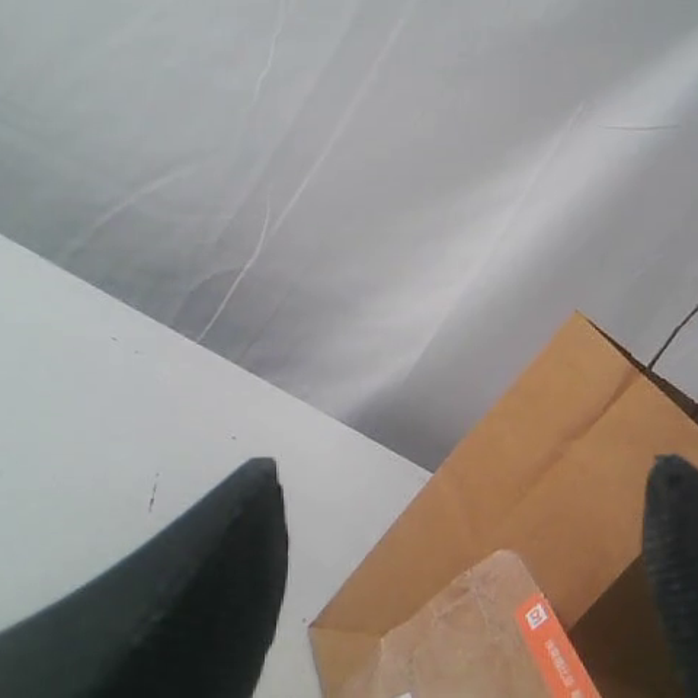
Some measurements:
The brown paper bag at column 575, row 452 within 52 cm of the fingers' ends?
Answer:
Yes
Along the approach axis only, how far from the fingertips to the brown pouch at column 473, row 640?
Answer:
I'd say 133 mm.
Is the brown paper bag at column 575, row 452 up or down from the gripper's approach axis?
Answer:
Shift down.
